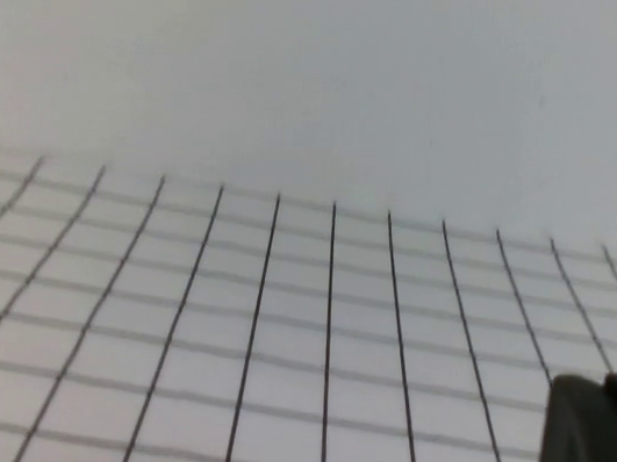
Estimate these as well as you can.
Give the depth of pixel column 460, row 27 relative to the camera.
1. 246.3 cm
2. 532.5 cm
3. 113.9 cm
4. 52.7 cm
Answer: 4.
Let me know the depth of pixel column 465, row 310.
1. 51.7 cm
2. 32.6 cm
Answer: 1.
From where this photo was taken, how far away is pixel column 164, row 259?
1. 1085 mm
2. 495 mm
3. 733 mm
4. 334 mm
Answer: 2.
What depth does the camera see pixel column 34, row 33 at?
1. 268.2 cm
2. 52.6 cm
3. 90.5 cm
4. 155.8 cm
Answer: 2.
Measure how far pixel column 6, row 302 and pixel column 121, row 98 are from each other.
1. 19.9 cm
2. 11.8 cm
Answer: 1.
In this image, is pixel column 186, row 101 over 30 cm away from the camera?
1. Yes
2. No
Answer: 1.
